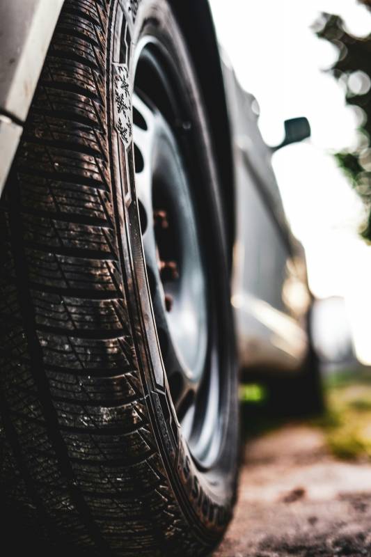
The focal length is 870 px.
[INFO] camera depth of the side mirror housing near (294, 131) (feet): 10.6
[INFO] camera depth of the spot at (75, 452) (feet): 4.7
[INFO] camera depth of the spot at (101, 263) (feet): 4.7
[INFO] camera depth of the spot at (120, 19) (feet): 5.0
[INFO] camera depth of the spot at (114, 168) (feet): 4.8
